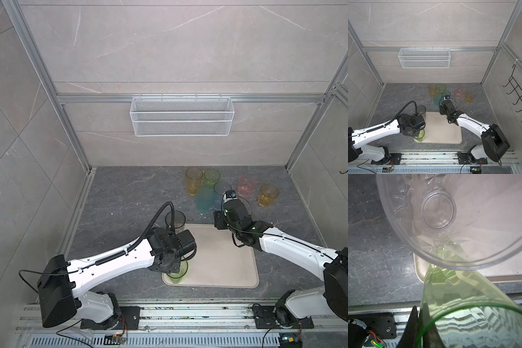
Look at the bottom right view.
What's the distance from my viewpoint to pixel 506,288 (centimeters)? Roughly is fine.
Approx. 24 centimeters
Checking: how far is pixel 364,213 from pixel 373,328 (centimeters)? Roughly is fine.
Approx. 26 centimeters
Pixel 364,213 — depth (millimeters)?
Approx. 164 millimeters
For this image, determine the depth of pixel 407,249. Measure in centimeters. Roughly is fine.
Approx. 19 centimeters
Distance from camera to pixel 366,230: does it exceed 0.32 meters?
No
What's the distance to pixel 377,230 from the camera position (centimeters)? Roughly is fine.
Approx. 18 centimeters
